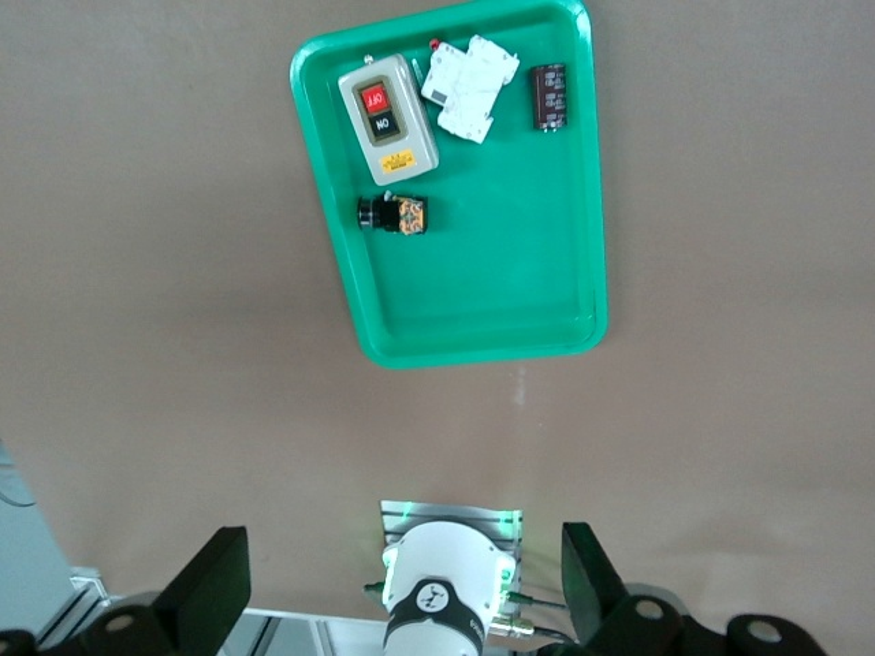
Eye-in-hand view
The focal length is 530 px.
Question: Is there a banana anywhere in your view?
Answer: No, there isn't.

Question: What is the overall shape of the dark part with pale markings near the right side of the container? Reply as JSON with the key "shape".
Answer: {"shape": "cylinder"}

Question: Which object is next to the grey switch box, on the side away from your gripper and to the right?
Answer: A white plastic module is next to the grey switch box.

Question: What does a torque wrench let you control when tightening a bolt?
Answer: The tightening torque

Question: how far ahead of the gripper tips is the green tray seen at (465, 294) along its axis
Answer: 412 mm.

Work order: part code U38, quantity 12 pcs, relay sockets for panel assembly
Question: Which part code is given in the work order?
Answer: U38

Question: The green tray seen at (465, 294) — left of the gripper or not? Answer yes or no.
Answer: No.

